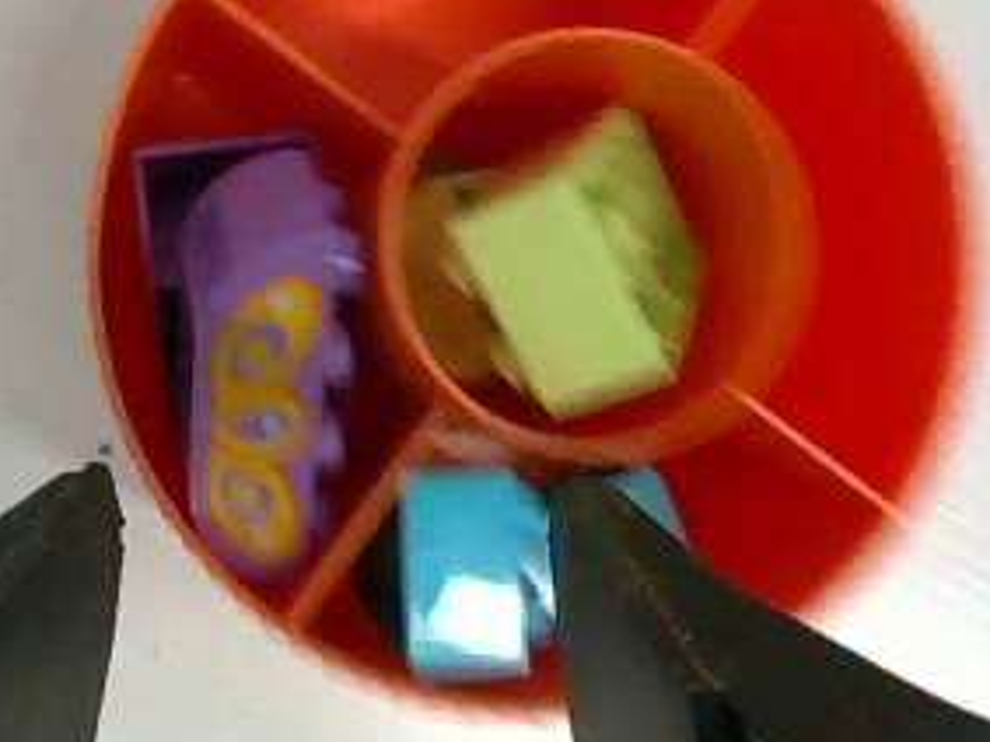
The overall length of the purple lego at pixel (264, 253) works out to 6.9 cm.
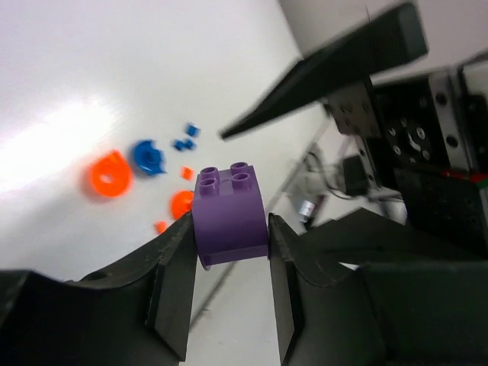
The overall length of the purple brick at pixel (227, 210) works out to 4.8 cm.
